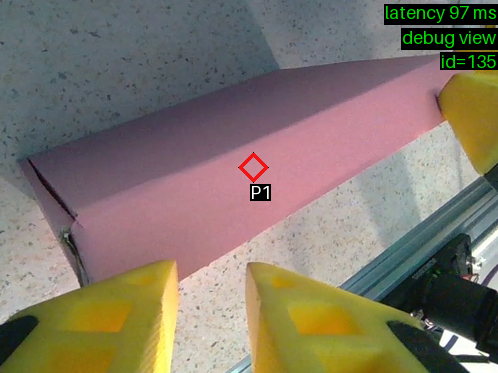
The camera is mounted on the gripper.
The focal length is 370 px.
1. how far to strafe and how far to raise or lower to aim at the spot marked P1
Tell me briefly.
1.3 cm right and 1.5 cm up.
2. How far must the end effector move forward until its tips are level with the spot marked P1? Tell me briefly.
Roughly 3.3 cm.
